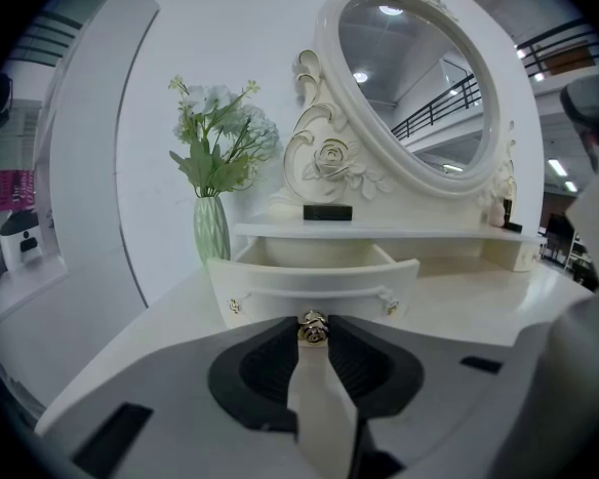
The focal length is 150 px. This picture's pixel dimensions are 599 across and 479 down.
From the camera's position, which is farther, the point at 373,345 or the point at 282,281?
the point at 282,281

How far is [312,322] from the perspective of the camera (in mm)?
101

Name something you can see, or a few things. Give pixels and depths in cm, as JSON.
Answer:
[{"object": "gold knob", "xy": [311, 328], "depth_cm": 10.0}]

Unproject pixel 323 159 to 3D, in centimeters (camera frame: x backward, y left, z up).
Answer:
(-23.6, -3.9, 13.3)

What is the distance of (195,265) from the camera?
0.385 meters

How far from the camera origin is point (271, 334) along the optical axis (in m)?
0.078

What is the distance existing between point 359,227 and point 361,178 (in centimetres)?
14.9

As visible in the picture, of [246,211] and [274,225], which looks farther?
[246,211]

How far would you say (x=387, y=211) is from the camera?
26.9 centimetres

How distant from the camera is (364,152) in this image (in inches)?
9.58

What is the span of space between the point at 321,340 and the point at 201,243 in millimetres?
212

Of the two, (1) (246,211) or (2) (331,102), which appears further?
(1) (246,211)

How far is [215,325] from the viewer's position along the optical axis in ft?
0.485

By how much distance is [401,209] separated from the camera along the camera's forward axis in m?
0.265

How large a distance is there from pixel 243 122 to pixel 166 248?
0.420 meters

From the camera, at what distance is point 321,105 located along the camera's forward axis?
216mm

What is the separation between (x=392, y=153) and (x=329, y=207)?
17.5 cm

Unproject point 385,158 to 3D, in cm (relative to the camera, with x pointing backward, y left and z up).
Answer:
(-23.3, -15.1, 14.6)
